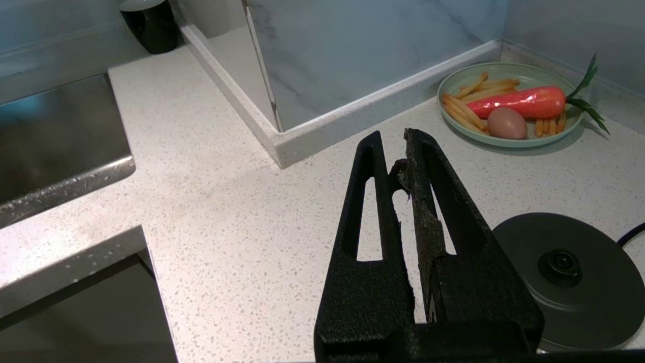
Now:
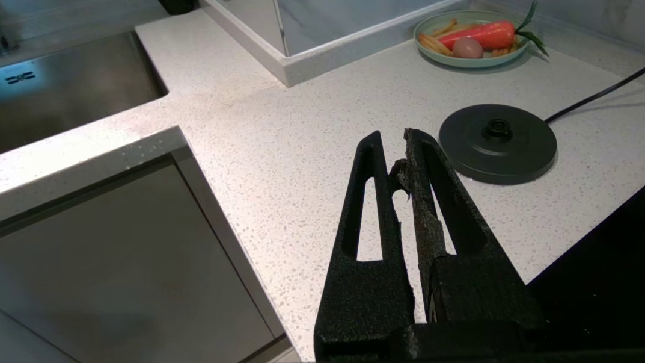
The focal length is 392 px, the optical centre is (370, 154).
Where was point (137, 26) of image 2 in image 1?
[111, 69]
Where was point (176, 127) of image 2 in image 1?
[138, 228]
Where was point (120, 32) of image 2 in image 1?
[91, 75]
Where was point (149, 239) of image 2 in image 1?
[113, 346]
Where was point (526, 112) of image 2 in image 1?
[591, 228]
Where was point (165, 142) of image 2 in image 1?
[125, 245]
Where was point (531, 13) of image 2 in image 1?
[587, 79]
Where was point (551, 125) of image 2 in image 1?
[627, 248]
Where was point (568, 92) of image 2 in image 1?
[642, 191]
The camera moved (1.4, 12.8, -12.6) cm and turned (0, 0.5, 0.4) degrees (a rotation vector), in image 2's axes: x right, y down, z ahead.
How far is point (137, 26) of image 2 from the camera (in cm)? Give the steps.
Same point in image 1: (111, 69)
Lens distortion: small
Corrected for the turn = (111, 69) rotated by (0, -0.5, -0.4) degrees = (105, 70)
Shift in y = 70 − 26 = 44 px
Pixels from centre = 70 − 154 = -84 px
Depth = (focal length × move down − pixels from centre × move ahead) / shift = (392 × 12.8 − (-84) × (-12.6)) / 44 = (5017.6 − 1058.4) / 44 = 3959.2 / 44 = 90.0 cm
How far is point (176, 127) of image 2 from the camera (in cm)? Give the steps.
Same point in image 1: (138, 228)
Lens distortion: small
Corrected for the turn = (138, 228) rotated by (0, -0.5, -0.4) degrees = (134, 230)
Shift in y = 230 − 127 = 103 px
Pixels from centre = 230 − 154 = 76 px
Depth = (focal length × move down − pixels from centre × move ahead) / shift = (392 × 12.8 − 76 × (-12.6)) / 103 = (5017.6 − (-957.6)) / 103 = 5975.2 / 103 = 58.0 cm
